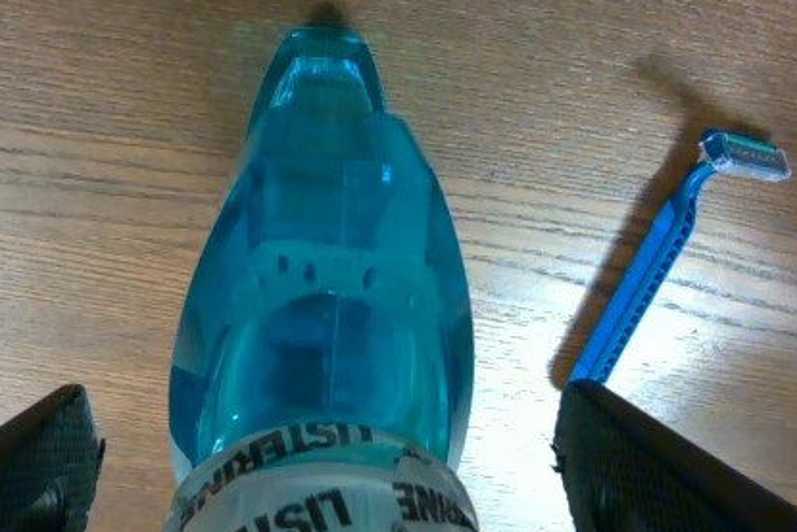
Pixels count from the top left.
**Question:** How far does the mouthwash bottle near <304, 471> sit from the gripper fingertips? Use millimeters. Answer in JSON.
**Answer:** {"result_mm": 41}

